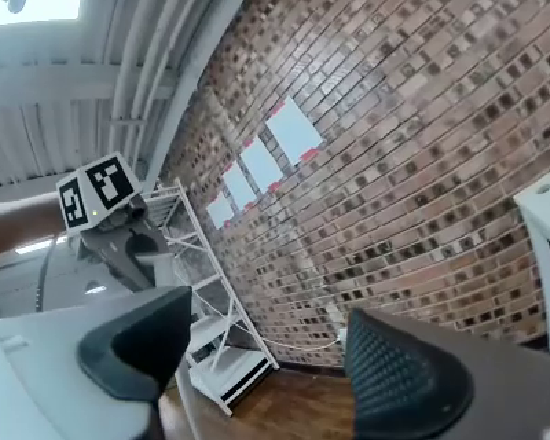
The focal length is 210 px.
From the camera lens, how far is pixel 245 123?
1.16 metres

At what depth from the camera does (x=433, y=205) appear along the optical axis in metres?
0.69

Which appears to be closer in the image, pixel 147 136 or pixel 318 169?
pixel 318 169

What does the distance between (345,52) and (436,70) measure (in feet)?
1.22

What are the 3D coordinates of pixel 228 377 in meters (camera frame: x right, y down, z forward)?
(-0.374, 1.367, 1.578)

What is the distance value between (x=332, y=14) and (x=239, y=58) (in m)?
0.61

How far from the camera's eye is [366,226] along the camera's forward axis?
2.952 ft

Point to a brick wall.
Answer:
(443, 52)

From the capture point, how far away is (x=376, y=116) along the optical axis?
0.72 m

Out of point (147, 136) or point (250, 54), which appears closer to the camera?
point (250, 54)

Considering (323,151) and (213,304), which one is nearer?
(323,151)

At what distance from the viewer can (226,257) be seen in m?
1.73

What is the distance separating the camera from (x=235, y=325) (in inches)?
77.45

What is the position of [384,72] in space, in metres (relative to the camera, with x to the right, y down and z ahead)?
(0.435, -0.557, 0.634)

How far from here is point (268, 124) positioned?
41.37 inches

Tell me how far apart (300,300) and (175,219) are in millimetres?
1678

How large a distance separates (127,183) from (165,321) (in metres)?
0.22

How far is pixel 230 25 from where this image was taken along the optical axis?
3.181 feet
